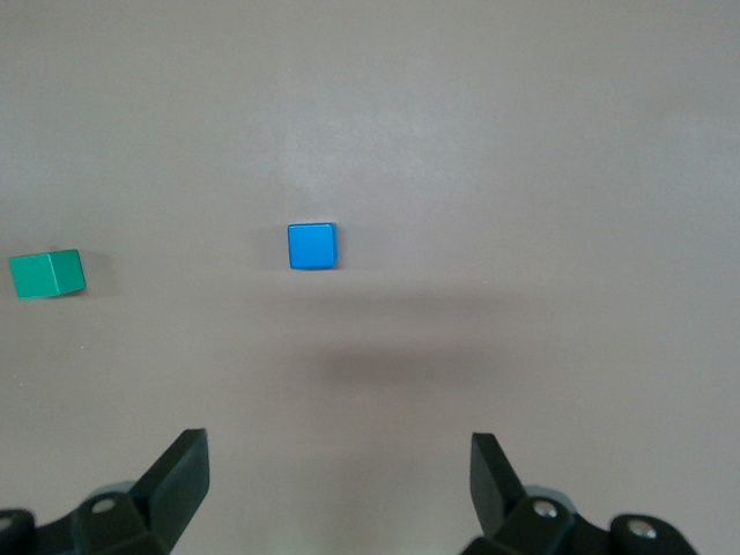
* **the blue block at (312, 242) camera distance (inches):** 19.8
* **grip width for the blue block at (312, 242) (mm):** 55
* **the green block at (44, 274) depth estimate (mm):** 510
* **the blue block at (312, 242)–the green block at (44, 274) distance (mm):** 313
